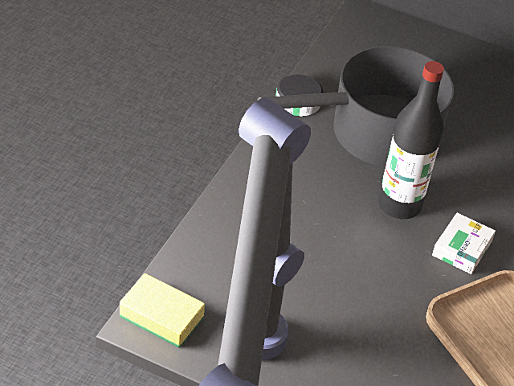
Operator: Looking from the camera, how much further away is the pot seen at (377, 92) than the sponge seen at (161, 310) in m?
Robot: 0.44
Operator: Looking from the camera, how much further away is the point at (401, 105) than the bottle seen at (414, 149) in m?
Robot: 0.31
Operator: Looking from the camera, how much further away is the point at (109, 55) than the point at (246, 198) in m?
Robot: 1.99
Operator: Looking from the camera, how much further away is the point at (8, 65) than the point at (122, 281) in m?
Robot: 0.51
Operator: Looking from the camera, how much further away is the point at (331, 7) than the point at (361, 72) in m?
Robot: 1.48
